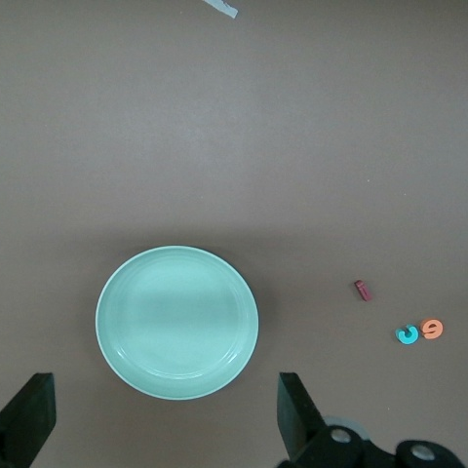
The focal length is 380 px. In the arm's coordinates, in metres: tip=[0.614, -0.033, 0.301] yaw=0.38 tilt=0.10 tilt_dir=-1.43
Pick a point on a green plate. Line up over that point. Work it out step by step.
Green plate: pixel (175, 321)
Spot straight below the gripper: (188, 242)
Offset right in the image ≈ -0.018 m
Offset up in the image ≈ -0.101 m
Image right, in the arm's axes = (cos(yaw), sin(yaw)) = (cos(0.38), sin(0.38)) = (0.929, 0.371)
Image up, in the arm's axes = (-sin(yaw), cos(yaw)) = (-0.371, 0.929)
Move = offset right * image right + offset up * image up = -0.018 * (0.929, 0.371) + (-0.101) * (-0.371, 0.929) = (0.021, -0.101) m
Target = tip + move = (0.614, -0.033) + (0.021, -0.101) = (0.635, -0.134) m
Length of the move = sqrt(0.021^2 + (-0.101)^2) = 0.103 m
Lined up already (within 0.02 m)? 0.103 >= 0.02, so no
